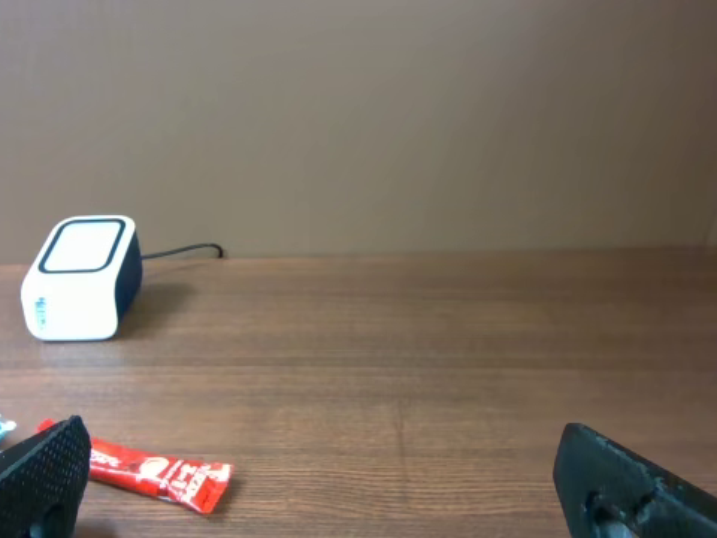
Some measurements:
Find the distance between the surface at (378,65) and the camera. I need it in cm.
54.2
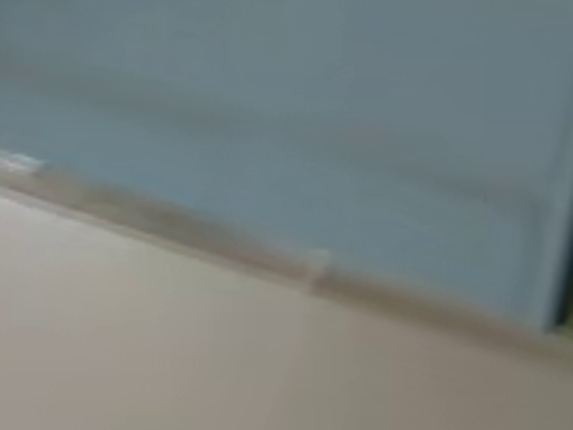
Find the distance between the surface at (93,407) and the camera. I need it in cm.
86.1
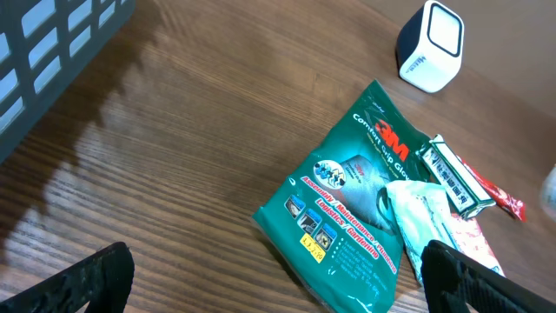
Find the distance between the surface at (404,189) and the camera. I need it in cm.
29.8
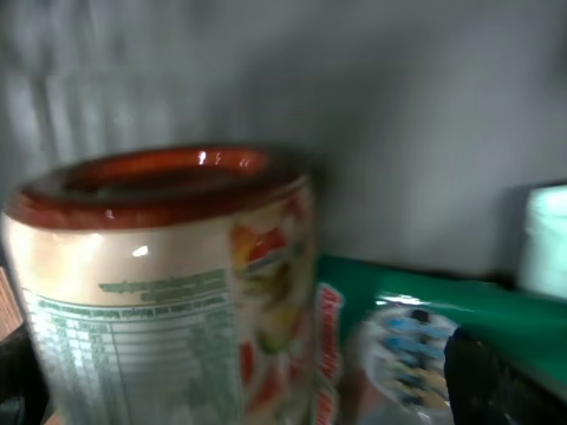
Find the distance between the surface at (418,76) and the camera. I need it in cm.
10.5
